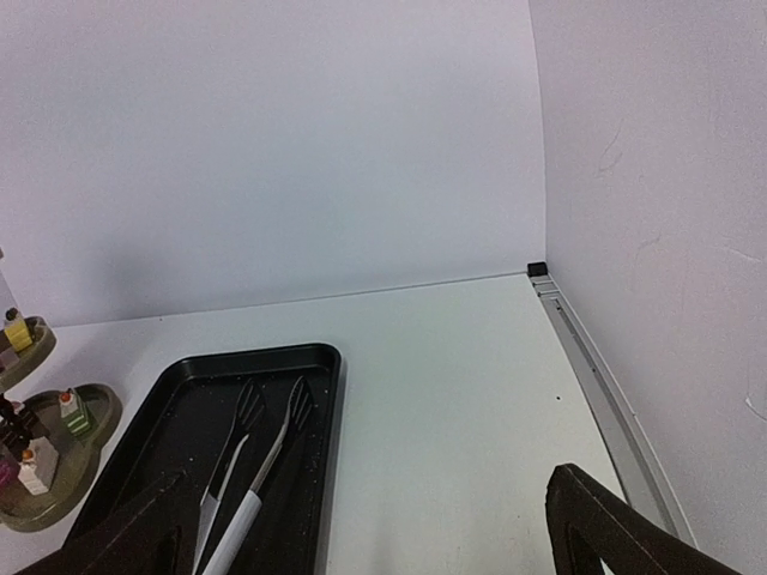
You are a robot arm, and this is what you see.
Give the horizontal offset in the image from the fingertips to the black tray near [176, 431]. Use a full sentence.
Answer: In the left-right direction, the black tray is displaced from the claw by 22.1 cm to the left.
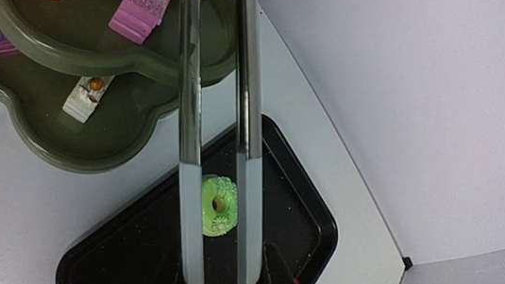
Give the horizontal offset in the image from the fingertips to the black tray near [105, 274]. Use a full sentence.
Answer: In the left-right direction, the black tray is displaced from the claw by 11.2 cm to the left.
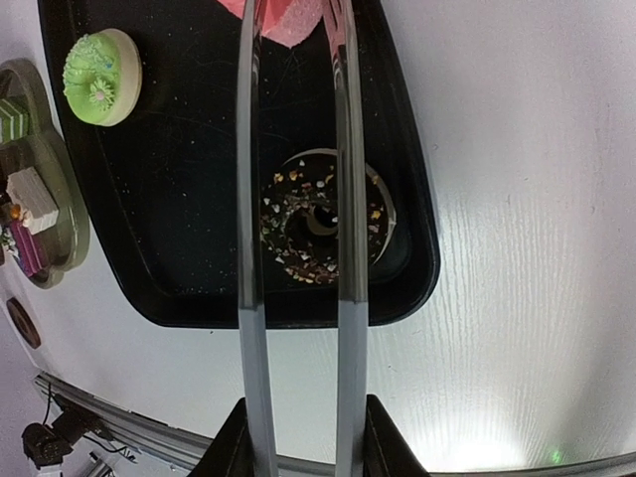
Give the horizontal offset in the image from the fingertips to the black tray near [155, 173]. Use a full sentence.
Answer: In the left-right direction, the black tray is displaced from the claw by 10.7 cm to the left.
